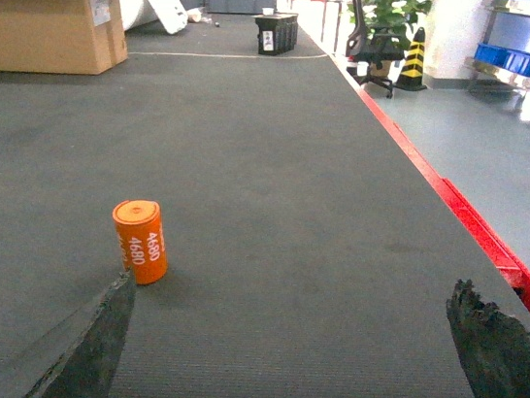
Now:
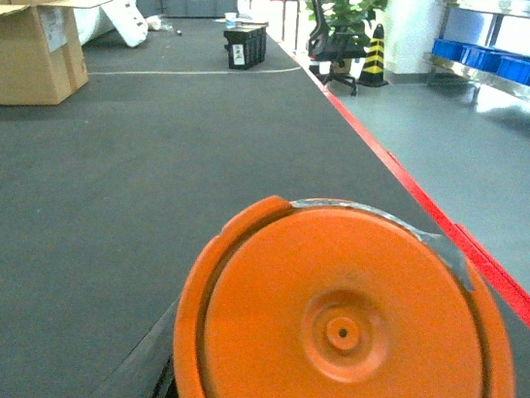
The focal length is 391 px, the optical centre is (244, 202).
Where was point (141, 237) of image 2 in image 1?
[156, 169]
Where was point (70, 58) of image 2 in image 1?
[112, 34]
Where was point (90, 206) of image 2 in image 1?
[116, 146]
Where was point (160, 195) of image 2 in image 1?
[178, 142]
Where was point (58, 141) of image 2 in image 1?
[95, 100]
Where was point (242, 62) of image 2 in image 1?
[271, 48]
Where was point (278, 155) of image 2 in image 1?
[290, 120]
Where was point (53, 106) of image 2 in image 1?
[94, 75]
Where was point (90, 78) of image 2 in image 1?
[130, 56]
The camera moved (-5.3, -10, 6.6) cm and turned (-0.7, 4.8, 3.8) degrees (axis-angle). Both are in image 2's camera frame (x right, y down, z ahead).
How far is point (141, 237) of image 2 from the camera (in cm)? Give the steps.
Match in image 1: (156, 169)
Lens distortion: small
Corrected for the turn = (156, 169) rotated by (0.7, -4.8, -3.8) degrees = (119, 171)
Disparity in y = 171 - 237 = -66 px
Pixels from centre = 171 - 202 = -31 px
Depth = (focal length * move down - pixels from centre * move ahead) / disparity = (391 * (-10) - (-31) * 6.6) / (-66) = (-3910 - (-204.6)) / (-66) = -3705.4 / (-66) = 56.1 cm
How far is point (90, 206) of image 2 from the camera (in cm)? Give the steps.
Match in image 1: (116, 146)
Lens distortion: small
Corrected for the turn = (116, 146) rotated by (0.7, -4.8, -3.8) degrees = (75, 149)
Disparity in y = 149 - 206 = -57 px
Pixels from centre = 149 - 202 = -53 px
Depth = (focal length * move down - pixels from centre * move ahead) / disparity = (391 * (-10) - (-53) * 6.6) / (-57) = (-3910 - (-349.8)) / (-57) = -3560.2 / (-57) = 62.5 cm
